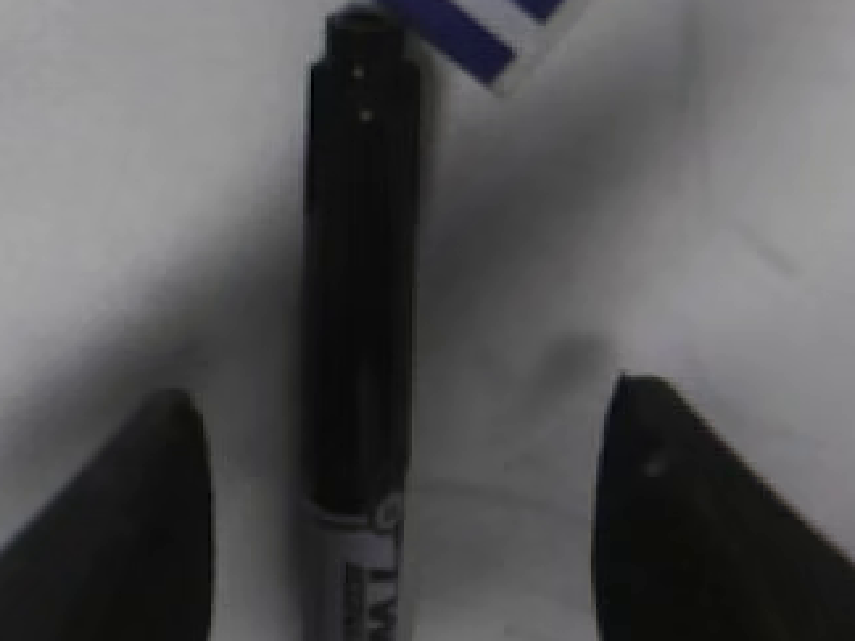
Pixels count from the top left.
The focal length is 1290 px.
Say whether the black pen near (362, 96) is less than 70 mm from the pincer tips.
Yes
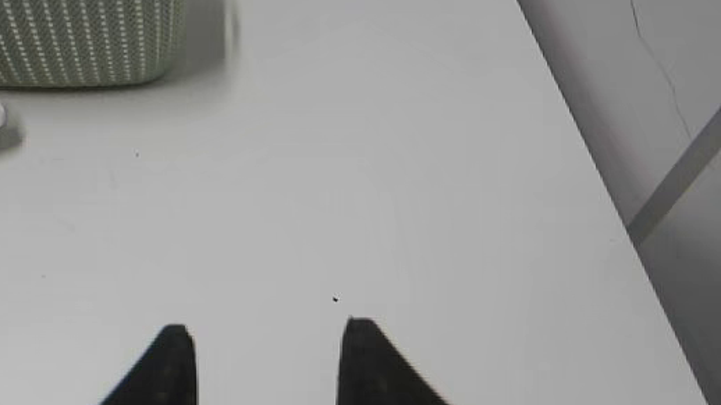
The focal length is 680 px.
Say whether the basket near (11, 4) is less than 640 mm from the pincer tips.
Yes
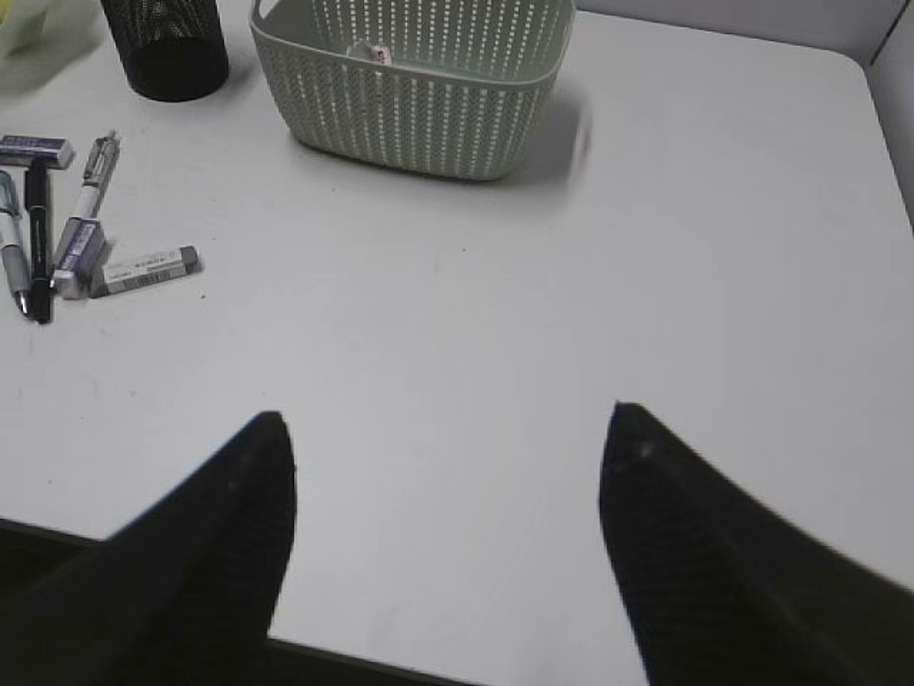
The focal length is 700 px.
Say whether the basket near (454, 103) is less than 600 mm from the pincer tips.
Yes
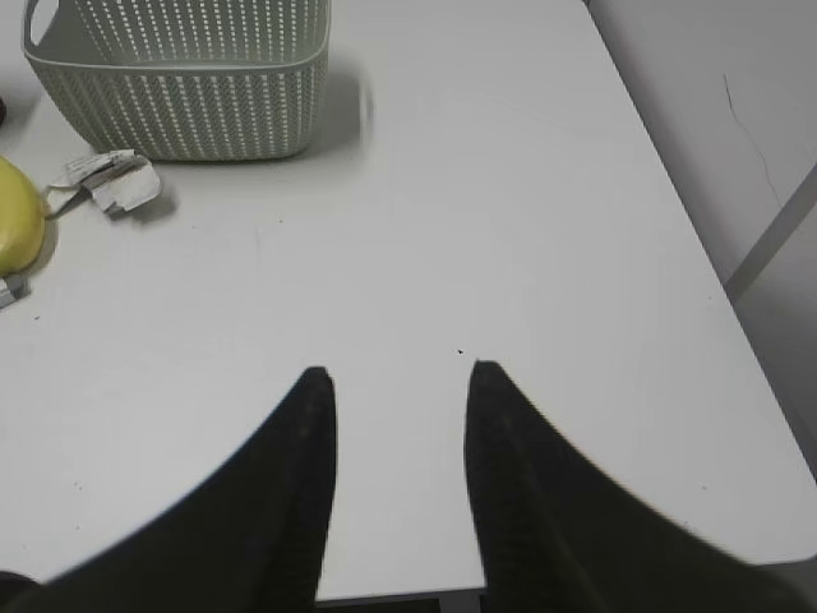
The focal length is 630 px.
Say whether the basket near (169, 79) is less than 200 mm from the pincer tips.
No
